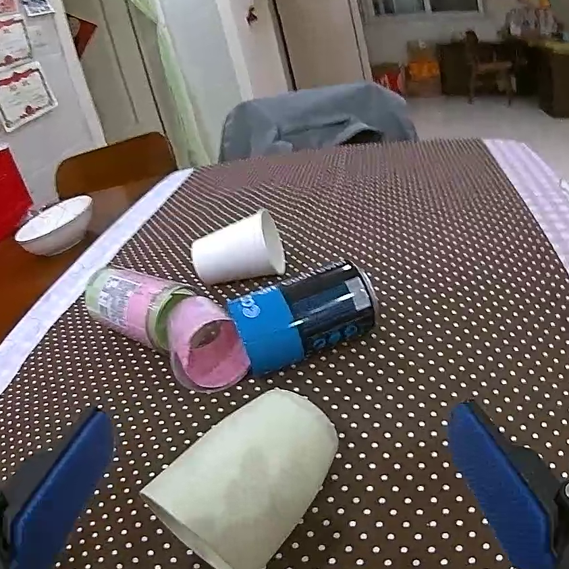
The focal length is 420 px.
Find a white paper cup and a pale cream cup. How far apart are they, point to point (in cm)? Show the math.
White paper cup: at (239, 255), depth ≈ 42.7 cm
Pale cream cup: at (244, 484), depth ≈ 18.7 cm
Offset across the image ≈ 13.3 cm
Depth offset = 42.7 − 18.7 = 24.0 cm
Straight-line distance = √(offset across the image² + depth offset²) = √(13.3² + 24.0²) = 27.4 cm
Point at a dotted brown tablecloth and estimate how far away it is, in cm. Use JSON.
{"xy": [415, 292], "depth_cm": 38.3}
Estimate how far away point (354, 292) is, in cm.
31.5
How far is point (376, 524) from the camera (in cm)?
21.7
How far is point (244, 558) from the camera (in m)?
0.17
